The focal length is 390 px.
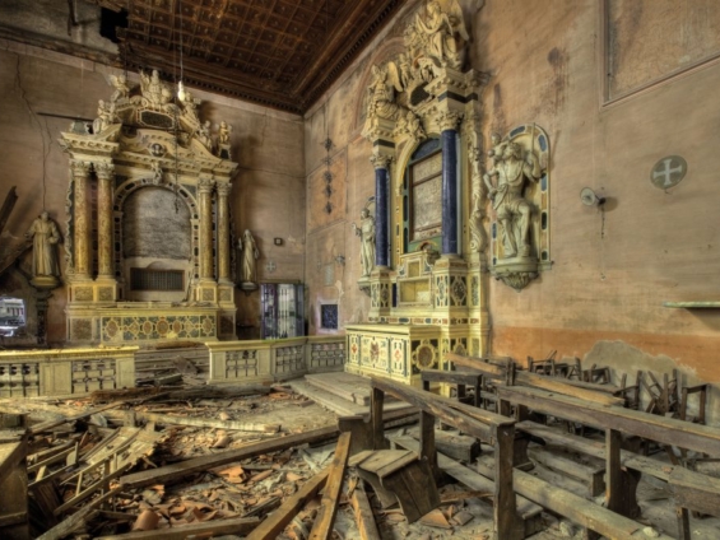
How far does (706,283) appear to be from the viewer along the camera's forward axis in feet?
12.4

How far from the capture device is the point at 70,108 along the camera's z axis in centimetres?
1011

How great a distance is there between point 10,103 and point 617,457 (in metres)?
13.5

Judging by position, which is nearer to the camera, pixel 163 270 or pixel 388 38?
pixel 388 38

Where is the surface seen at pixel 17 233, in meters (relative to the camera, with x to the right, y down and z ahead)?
(-8.43, -0.89, 9.29)

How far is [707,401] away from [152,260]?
457 inches

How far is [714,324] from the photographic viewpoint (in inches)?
146

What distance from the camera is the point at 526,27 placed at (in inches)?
225

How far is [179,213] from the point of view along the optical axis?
1120 centimetres

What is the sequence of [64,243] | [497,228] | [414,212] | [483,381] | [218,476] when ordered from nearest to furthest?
[218,476]
[483,381]
[497,228]
[414,212]
[64,243]

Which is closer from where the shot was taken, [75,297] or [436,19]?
[436,19]

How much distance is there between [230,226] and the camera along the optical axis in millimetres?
11893

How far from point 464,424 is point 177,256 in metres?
10.5

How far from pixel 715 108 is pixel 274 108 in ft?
38.1

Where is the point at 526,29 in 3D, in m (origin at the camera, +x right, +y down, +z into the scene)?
(2.41, -3.48, 5.72)

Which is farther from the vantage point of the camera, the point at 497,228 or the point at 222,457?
the point at 497,228

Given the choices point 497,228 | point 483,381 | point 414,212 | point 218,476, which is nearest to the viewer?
point 218,476

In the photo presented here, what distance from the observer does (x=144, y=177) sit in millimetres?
10703

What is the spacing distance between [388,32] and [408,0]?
0.85 meters

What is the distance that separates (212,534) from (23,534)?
998 mm

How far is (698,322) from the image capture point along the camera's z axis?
3.82m

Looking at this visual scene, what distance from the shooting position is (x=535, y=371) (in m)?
4.82

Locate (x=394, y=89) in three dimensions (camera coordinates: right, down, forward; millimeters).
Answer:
(708, -3747, 8105)
